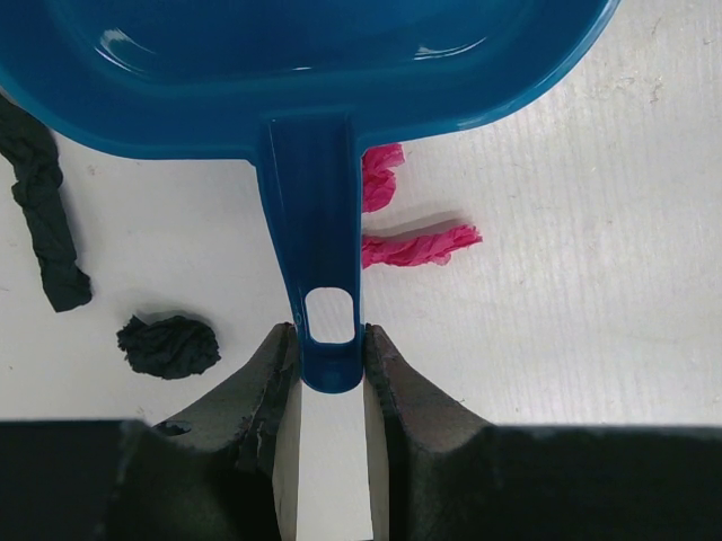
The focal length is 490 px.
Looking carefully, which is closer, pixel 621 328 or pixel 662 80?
pixel 662 80

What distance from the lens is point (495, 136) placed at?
0.721 ft

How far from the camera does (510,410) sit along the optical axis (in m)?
0.268

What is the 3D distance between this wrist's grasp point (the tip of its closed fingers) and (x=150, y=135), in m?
0.078

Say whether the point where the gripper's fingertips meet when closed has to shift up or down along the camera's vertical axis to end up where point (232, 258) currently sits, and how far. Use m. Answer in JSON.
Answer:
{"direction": "up", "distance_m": 0.026}

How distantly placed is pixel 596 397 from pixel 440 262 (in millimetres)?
112

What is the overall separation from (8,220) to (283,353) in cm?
22.9

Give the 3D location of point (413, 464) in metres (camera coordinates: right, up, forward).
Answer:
(0.007, -0.025, 0.063)

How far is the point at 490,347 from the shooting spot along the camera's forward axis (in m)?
0.256

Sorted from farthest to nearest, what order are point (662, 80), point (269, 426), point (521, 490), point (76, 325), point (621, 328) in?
point (76, 325) > point (621, 328) > point (662, 80) > point (269, 426) > point (521, 490)

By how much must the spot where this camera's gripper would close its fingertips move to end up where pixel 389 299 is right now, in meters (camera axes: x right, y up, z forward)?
(0.022, 0.005, 0.103)

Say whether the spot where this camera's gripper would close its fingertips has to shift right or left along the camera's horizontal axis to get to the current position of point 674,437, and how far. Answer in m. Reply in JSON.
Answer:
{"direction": "right", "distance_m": 0.030}

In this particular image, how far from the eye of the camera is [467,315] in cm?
25.1

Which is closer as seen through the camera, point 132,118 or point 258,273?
point 132,118

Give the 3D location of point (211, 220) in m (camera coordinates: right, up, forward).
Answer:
(-0.076, 0.025, 0.245)

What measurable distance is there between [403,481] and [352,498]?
10.01 inches

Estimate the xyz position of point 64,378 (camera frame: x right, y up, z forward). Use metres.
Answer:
(-0.181, -0.066, 0.289)

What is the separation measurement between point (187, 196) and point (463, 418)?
0.201 metres

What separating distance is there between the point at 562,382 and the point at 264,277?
165 mm

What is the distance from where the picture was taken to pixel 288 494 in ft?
0.350

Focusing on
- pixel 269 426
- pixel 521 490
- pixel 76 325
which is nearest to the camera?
pixel 521 490

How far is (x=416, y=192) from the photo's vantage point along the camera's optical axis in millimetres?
231

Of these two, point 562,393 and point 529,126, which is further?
point 562,393

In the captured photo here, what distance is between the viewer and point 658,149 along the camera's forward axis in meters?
0.216

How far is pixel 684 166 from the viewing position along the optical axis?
0.712 feet

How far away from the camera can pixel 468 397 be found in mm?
267

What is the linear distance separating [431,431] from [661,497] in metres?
0.043
